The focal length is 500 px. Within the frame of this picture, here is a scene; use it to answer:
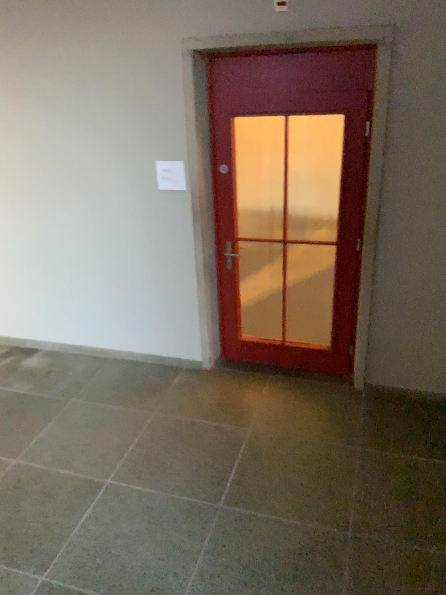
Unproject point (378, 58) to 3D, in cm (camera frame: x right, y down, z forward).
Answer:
(90, -134, 288)

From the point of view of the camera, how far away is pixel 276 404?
3.70 m

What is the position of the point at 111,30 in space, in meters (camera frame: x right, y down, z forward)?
(-0.73, -1.73, 3.30)

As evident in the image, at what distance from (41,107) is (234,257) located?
181 cm

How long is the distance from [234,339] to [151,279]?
2.81ft

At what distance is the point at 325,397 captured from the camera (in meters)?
3.75

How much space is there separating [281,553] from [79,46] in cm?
338

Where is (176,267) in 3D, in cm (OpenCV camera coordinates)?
(-35, -18, 388)

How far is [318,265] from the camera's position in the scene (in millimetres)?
3691

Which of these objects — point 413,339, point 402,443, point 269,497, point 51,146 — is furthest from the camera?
point 51,146

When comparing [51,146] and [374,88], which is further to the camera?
[51,146]

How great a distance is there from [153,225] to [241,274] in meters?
0.78

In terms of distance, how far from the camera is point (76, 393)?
3920 mm

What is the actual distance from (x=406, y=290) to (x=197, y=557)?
212cm

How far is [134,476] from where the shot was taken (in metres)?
3.08

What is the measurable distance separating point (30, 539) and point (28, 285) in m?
2.34

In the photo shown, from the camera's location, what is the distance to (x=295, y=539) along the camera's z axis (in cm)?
263

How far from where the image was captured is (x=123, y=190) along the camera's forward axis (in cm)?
375

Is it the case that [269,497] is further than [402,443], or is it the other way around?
[402,443]

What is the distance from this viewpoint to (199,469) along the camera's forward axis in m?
3.11

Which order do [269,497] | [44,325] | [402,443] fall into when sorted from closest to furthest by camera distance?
[269,497] < [402,443] < [44,325]

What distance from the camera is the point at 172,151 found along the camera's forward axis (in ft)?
11.5

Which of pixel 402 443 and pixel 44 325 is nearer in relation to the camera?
pixel 402 443
